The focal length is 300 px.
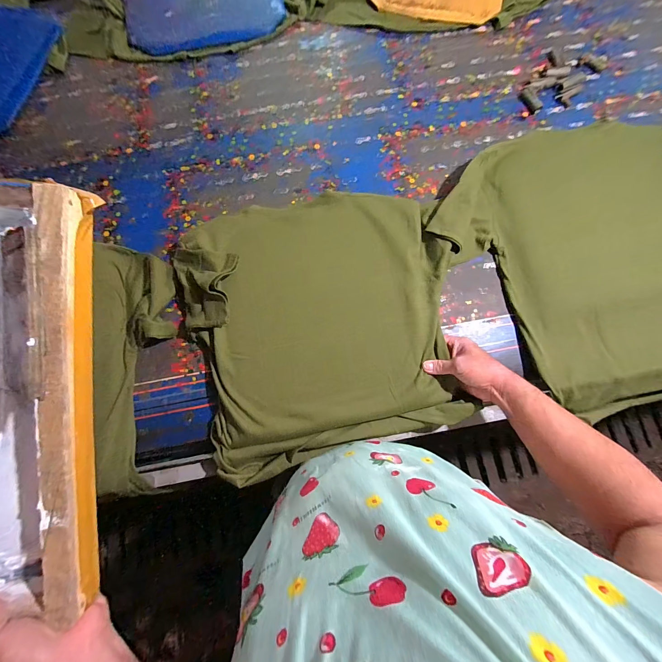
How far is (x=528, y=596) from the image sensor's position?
19.9cm

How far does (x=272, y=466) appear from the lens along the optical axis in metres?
0.505

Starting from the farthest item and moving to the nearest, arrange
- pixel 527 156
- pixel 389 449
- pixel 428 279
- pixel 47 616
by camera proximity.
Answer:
pixel 527 156, pixel 428 279, pixel 389 449, pixel 47 616

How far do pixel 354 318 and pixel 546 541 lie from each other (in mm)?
387

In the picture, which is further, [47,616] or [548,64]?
[548,64]

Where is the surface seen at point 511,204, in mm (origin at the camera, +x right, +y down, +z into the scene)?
(378, -266, 619)

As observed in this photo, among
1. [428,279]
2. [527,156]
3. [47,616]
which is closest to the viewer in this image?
[47,616]

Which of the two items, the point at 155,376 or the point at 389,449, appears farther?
the point at 155,376

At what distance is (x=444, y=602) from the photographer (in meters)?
0.207

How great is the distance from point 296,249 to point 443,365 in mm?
349

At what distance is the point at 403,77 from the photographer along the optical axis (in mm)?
711

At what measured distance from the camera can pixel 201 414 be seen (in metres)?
0.547

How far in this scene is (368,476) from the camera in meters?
0.368

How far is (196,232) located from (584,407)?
2.585ft

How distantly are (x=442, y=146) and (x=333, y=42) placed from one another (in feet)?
1.327

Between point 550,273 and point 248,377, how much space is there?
0.595m

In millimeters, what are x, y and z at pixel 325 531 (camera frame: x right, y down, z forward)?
(-6, 221, 325)

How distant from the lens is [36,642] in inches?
10.58

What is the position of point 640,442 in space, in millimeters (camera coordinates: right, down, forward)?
(1425, 515, 1357)

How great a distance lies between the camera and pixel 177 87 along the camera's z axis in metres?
0.705

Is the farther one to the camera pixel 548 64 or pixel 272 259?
pixel 548 64

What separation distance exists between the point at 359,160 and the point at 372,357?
44.4cm

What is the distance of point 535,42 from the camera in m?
0.770
